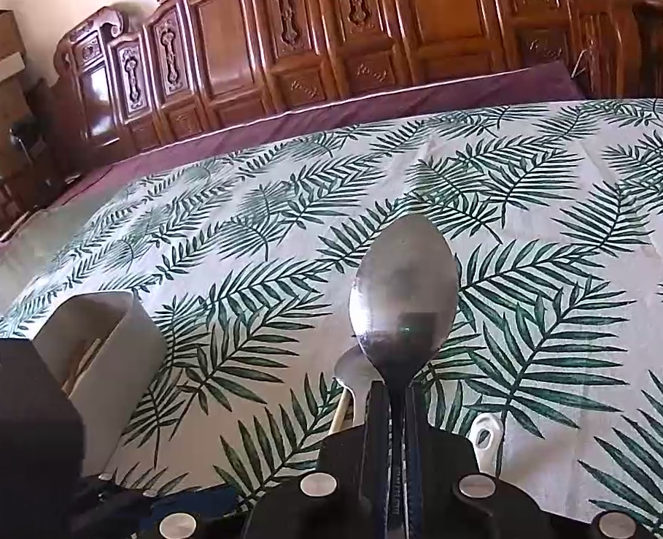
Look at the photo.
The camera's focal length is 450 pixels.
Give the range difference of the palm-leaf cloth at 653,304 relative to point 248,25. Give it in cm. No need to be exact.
-103
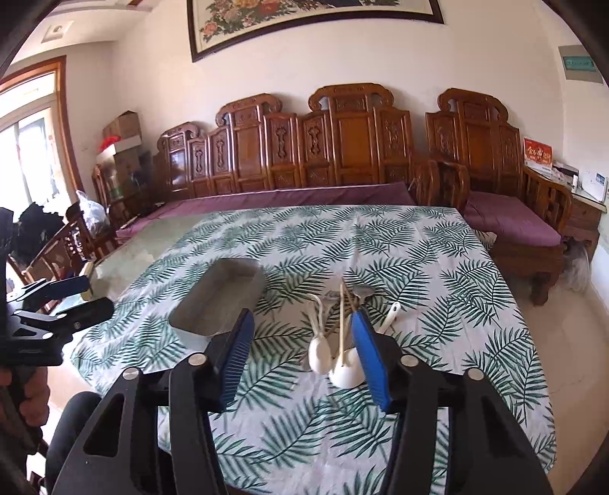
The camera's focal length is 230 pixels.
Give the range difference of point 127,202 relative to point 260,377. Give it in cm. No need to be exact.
122
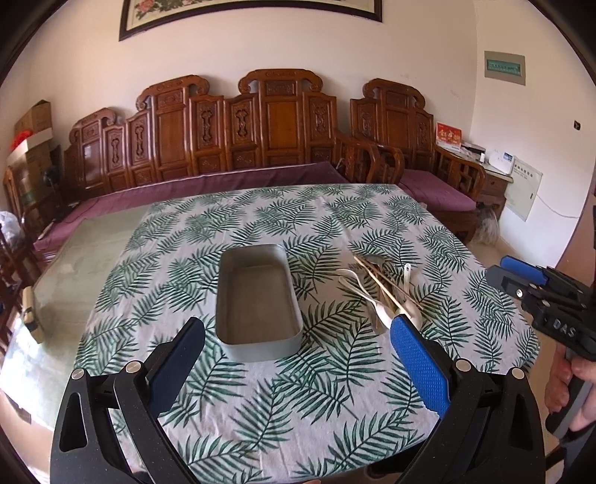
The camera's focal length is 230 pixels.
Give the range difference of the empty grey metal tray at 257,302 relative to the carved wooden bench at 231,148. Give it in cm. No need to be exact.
-85
